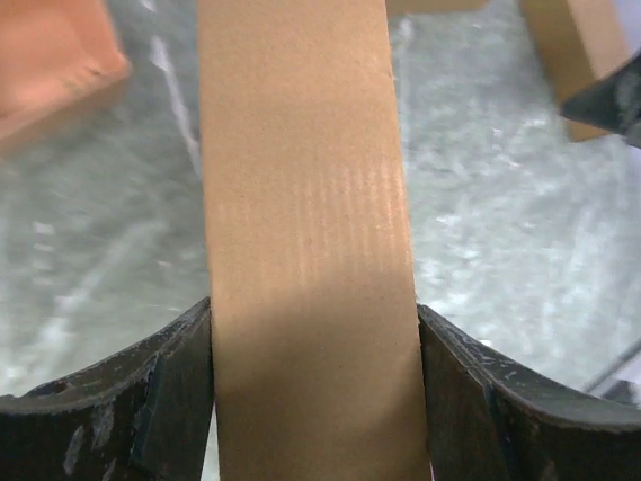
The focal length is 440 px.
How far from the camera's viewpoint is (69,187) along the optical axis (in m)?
0.27

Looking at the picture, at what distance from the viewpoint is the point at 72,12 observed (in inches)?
10.10

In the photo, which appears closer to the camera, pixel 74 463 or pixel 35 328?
pixel 74 463

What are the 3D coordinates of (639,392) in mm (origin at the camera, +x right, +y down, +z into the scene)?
(424, 202, 570)

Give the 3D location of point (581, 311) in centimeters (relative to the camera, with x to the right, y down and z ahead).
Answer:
(31.4, 8.5, 52.1)

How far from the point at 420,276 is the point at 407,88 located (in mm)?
172

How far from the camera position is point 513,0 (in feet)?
1.62

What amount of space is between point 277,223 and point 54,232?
201 millimetres

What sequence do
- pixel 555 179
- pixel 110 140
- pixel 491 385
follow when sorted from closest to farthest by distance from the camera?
pixel 491 385 < pixel 110 140 < pixel 555 179

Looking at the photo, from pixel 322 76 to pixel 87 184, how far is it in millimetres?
204

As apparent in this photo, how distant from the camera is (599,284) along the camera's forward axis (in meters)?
0.54

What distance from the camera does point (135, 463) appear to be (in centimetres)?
7.8

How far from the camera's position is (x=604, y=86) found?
36.6cm

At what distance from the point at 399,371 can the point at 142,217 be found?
220 millimetres

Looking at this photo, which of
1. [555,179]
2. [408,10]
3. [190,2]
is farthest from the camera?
[555,179]

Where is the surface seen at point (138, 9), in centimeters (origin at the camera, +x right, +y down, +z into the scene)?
(-12.0, -15.2, 29.3)

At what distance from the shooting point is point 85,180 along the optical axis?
27.0 cm

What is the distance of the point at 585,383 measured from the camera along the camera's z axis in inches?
20.34

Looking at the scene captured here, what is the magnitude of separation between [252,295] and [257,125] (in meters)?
0.05

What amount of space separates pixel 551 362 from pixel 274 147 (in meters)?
0.48

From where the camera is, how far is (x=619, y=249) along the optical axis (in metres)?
0.57

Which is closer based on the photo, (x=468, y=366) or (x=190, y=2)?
(x=468, y=366)

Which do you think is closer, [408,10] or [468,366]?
[468,366]
